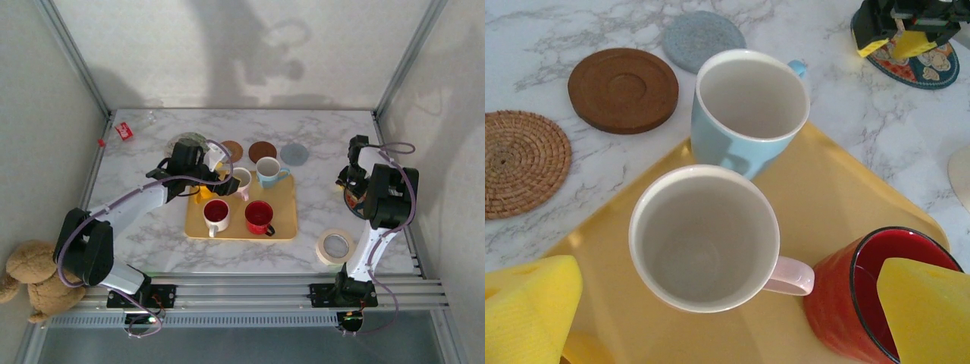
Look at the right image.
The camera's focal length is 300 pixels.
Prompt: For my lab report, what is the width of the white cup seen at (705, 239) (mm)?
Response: about 80 millimetres

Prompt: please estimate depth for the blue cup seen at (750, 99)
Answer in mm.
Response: about 258 millimetres

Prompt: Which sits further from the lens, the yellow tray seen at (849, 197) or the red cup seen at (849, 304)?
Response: the yellow tray

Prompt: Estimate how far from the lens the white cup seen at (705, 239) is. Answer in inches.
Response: about 9.9 inches

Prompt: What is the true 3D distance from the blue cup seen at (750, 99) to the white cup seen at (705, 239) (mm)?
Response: about 126 millimetres

